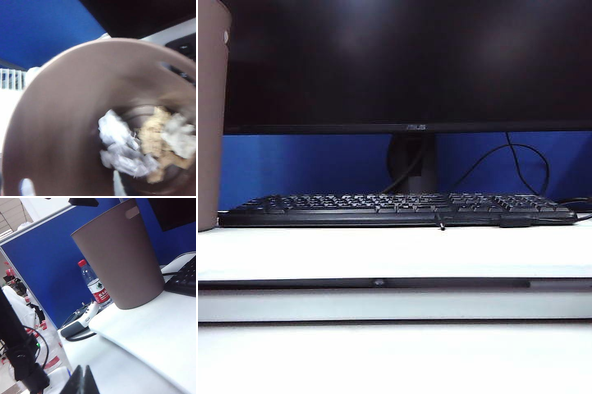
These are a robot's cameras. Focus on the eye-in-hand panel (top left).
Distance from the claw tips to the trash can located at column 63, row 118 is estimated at 16.9 centimeters.
